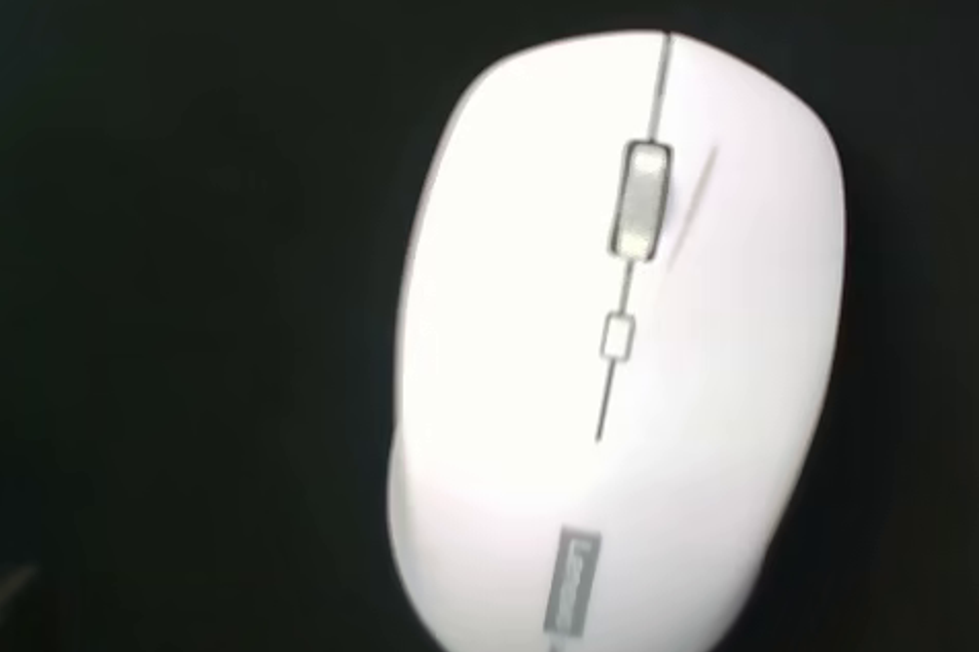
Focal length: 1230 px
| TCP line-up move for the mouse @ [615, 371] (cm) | 1.0 to the right / 0.5 up |
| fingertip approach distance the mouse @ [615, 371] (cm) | 4.0 |
